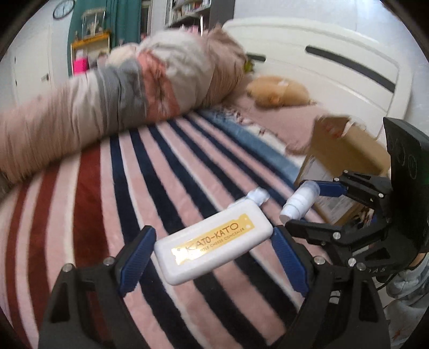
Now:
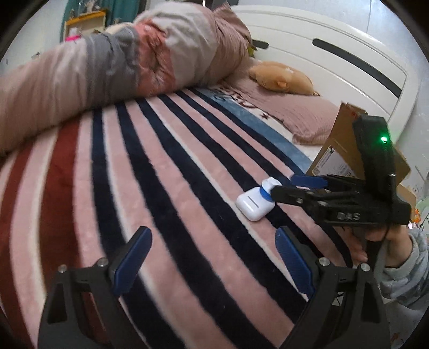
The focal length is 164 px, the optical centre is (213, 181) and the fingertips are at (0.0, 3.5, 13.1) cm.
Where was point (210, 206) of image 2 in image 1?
[207, 214]
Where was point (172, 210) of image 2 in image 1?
[177, 218]
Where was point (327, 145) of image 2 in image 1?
[309, 155]
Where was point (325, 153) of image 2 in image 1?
[308, 162]
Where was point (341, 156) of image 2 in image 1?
[322, 163]
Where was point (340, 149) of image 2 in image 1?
[320, 157]
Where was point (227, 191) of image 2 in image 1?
[221, 202]
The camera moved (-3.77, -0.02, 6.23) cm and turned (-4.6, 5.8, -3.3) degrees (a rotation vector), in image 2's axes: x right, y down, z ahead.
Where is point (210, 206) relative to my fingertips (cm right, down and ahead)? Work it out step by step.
Same point in image 1: (207, 214)
Lens distortion: small
With the camera's turn undone = (207, 214) rotated by (4.6, -5.8, 3.3) degrees = (189, 200)
Disparity in x = 189 - 210 = -21 px
Pixels from centre = 189 - 213 = -24 px
Depth = (focal length · move right - pixels from centre · move ahead) / disparity = (164 · (-3.77) - (-24) · 6.23) / (-21) = (-618.28 - (-149.52)) / (-21) = -468.76 / (-21) = 22.3 cm
Right of the camera = (x - centre x) · depth / focal length = (210 - 213) · 22.3 / 164 = -0.4 cm
Down from the camera = (y - centre y) · depth / focal length = (206 - 181) · 22.3 / 164 = 3.4 cm
From the fingertips = (right, down, depth) - fingertips = (-0.4, 3.4, 22.3) - (0.0, 3.5, 13.1) = (-0.4, -0.1, 9.2) cm
Between the fingers? no
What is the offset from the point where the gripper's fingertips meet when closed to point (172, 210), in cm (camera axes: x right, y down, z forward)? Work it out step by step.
Same point in image 1: (177, 218)
Lens distortion: small
With the camera's turn undone = (177, 218) rotated by (4.6, -5.8, 3.3) degrees = (158, 203)
Disparity in x = 158 - 172 = -14 px
Pixels from centre = 158 - 213 = -55 px
Depth = (focal length · move right - pixels from centre · move ahead) / disparity = (164 · (-3.77) - (-55) · 6.23) / (-14) = (-618.28 - (-342.65)) / (-14) = -275.63 / (-14) = 19.7 cm
Right of the camera ≈ -5.1 cm
Down from the camera ≈ 3.5 cm
From the fingertips = (right, down, depth) - fingertips = (-5.1, 3.5, 19.7) - (0.0, 3.5, 13.1) = (-5.1, 0.0, 6.6) cm
Between the fingers? no
